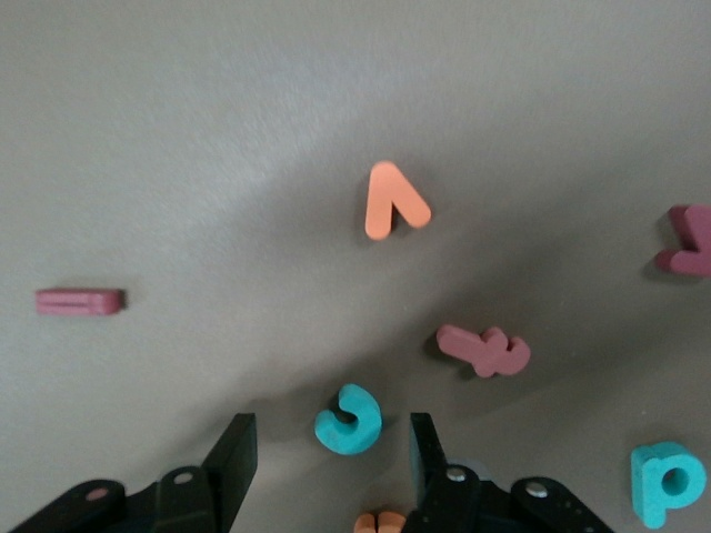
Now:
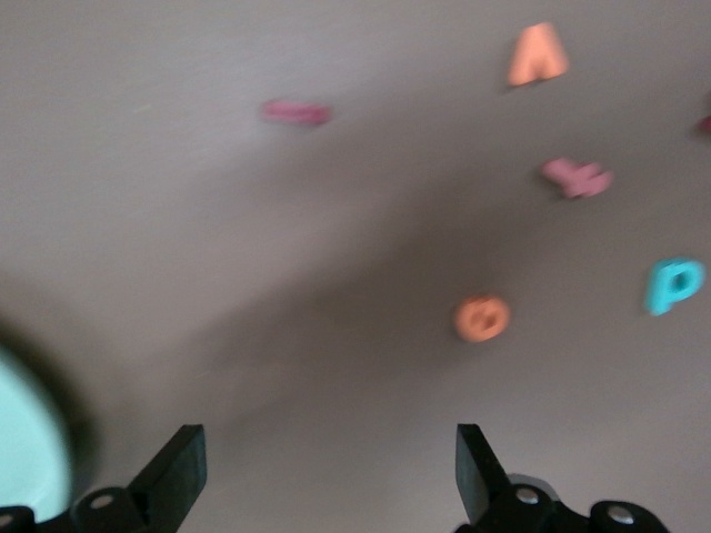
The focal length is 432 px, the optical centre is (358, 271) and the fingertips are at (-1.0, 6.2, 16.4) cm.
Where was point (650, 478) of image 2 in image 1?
out of view
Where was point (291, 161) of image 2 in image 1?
[84, 358]
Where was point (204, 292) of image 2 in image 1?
out of view
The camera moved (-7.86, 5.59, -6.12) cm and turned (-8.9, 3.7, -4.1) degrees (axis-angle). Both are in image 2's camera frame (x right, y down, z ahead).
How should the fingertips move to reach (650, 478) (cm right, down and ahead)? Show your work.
Match in image 1: out of view, so can't triangulate
Estimated depth ≈ 30.1 cm
Right of the camera ≈ 20.6 cm
Down from the camera ≈ 14.6 cm
Offset = (right, down, depth) - fingertips = (20.6, 14.6, 30.1) - (-1.0, 6.2, 16.4) = (21.6, 8.4, 13.7) cm
Between the fingers? no
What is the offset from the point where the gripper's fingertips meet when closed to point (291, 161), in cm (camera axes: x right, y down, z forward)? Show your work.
Match in image 1: (84, 358)
Lens distortion: small
Corrected for the turn = (84, 358) rotated by (8.9, -3.7, 4.1) degrees = (45, 271)
Disparity in x = 45 - 291 = -246 px
Pixels from centre = 45 - 358 = -313 px
Depth = (focal length × move right - pixels from centre × move ahead) / disparity = (432 × (-7.86) - (-313) × (-6.12)) / (-246) = (-3395.52 - 1915.56) / (-246) = -5311.08 / (-246) = 21.6 cm
Right of the camera = (x - centre x) × depth / focal length = (291 - 358) × 21.6 / 432 = -3.4 cm
Down from the camera = (y - centre y) × depth / focal length = (161 - 271) × 21.6 / 432 = -5.5 cm
Offset = (right, down, depth) - fingertips = (-3.4, -5.5, 21.6) - (-1.0, 6.2, 16.4) = (-2.4, -11.7, 5.2) cm
Between the fingers? no
